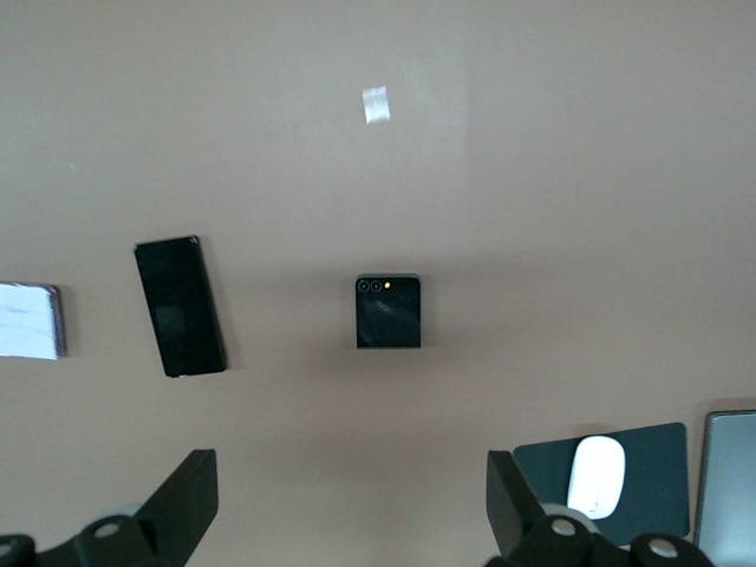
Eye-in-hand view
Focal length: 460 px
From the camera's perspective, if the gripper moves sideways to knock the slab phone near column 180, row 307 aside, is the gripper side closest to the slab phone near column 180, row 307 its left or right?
Left.
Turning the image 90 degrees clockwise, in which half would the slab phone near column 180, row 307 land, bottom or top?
Top.
